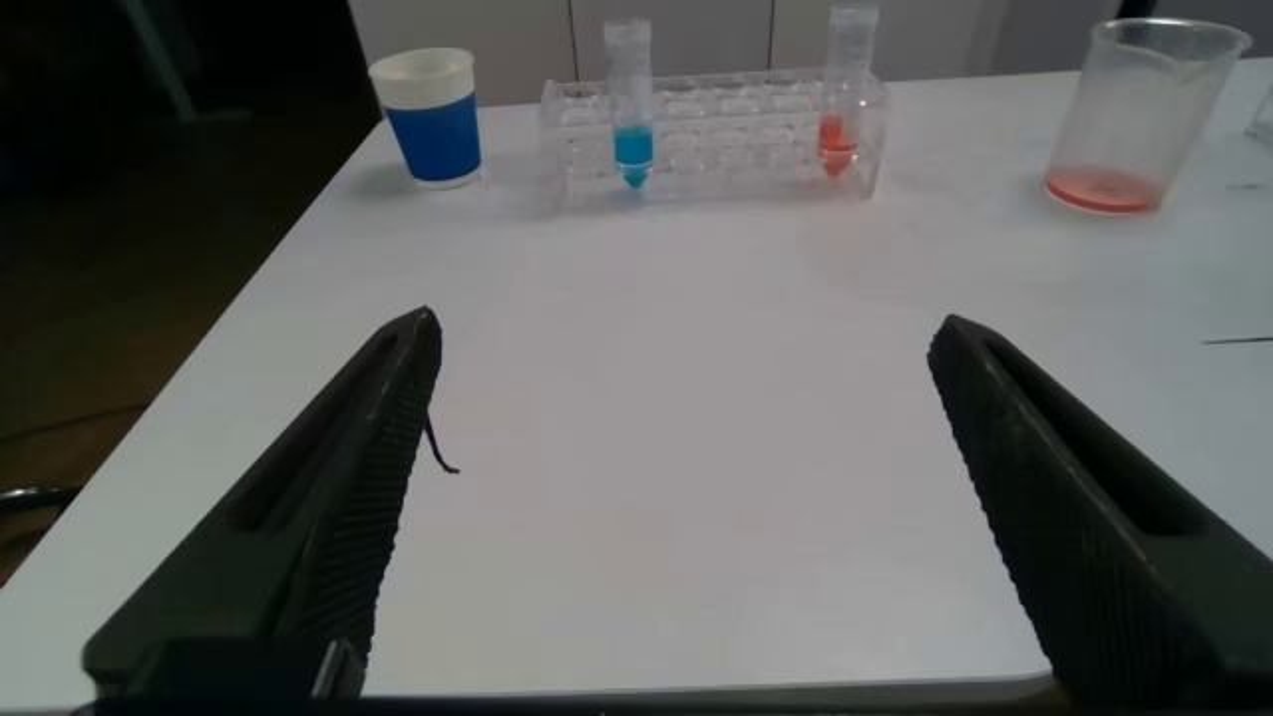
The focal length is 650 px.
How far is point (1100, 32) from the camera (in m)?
0.40
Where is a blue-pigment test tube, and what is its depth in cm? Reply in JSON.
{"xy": [625, 30], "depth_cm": 41.3}
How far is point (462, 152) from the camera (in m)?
0.51
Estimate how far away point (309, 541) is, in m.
0.07
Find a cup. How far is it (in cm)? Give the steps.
Pixel: (422, 78)
Edges: (419, 51), (431, 188)
Size in pixels = sqrt((431 - 419)^2 + (188 - 51)^2) = 138 px
Actual size ≈ 10.5 cm
Depth = focal length * actual size / size in pixels = 650 * 10.5 / 138 = 49.5 cm
